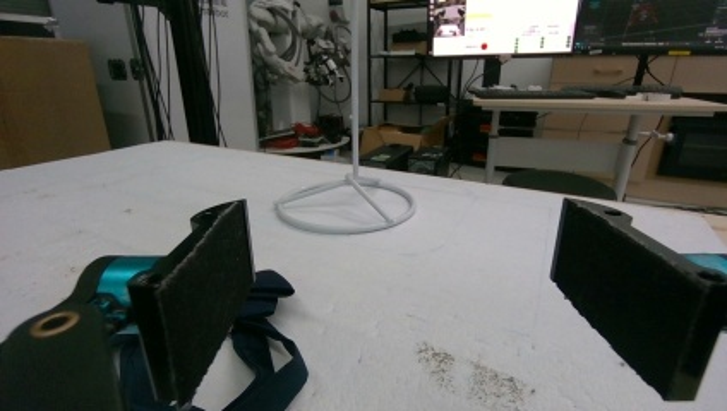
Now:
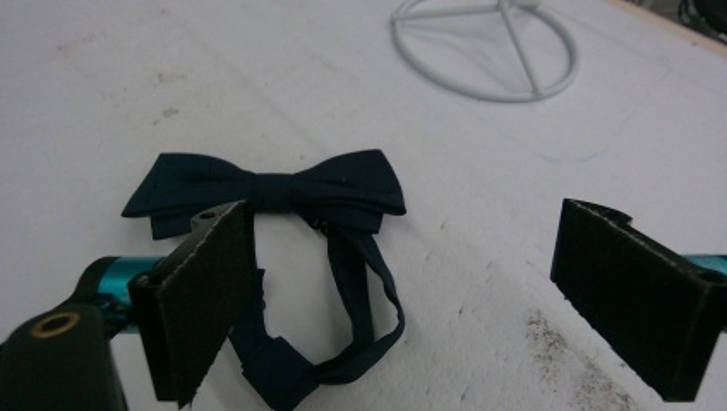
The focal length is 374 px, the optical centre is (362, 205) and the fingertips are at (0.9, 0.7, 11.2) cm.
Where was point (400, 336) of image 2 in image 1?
[305, 384]
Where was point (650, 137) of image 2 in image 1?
[476, 230]
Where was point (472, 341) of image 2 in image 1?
[374, 377]
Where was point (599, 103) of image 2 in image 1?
[436, 220]
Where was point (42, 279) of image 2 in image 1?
out of view
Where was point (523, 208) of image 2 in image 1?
[396, 284]
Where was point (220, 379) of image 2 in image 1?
out of view
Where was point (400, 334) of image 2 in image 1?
[304, 380]
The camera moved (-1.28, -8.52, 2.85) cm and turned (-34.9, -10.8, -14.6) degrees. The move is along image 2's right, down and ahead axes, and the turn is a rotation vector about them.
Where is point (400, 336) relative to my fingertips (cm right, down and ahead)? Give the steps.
In image 1: (305, 384)
Lens distortion: small
Corrected for the turn = (305, 384) rotated by (34.9, 10.8, 14.6) degrees = (368, 135)
Shift in y = 135 - 336 = -201 px
Pixels from centre = 135 - 205 = -70 px
Depth = (focal length × move down - pixels from centre × move ahead) / shift = (374 × (-8.52) - (-70) × 2.85) / (-201) = (-3186.48 - (-199.5)) / (-201) = -2986.98 / (-201) = 14.9 cm
Right of the camera = (x - centre x) × depth / focal length = (400 - 362) × 14.9 / 374 = 1.5 cm
Down from the camera = (y - centre y) × depth / focal length = (336 - 205) × 14.9 / 374 = 5.2 cm
From the fingertips = (right, down, depth) - fingertips = (1.5, 5.2, 14.9) - (0.9, 0.7, 11.2) = (0.6, 4.5, 3.7) cm
If I closed now, would that point be between the fingertips? no
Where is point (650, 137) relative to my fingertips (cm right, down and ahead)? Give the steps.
In image 1: (476, 230)
Lens distortion: small
Corrected for the turn = (476, 230) rotated by (34.9, 10.8, 14.6) degrees = (604, 22)
Shift in y = 22 - 137 = -115 px
Pixels from centre = 22 - 205 = -183 px
Depth = (focal length × move down - pixels from centre × move ahead) / shift = (374 × (-8.52) - (-183) × 2.85) / (-115) = (-3186.48 - (-521.55)) / (-115) = -2664.93 / (-115) = 23.2 cm
Right of the camera ≈ 18.1 cm
Down from the camera ≈ -4.2 cm
From the fingertips = (right, down, depth) - fingertips = (18.1, -4.2, 23.2) - (0.9, 0.7, 11.2) = (17.2, -4.9, 12.0) cm
If I closed now, would that point be between the fingertips? no
